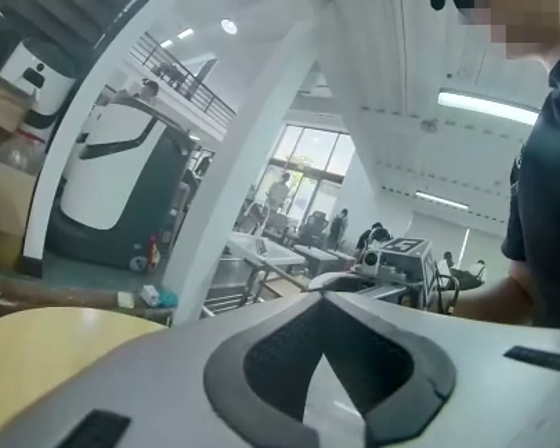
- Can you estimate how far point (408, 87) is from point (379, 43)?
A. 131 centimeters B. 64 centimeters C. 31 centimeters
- B.
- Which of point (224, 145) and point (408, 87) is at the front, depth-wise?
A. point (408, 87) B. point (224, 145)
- B.
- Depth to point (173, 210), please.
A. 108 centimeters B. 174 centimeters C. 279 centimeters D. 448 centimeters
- B.
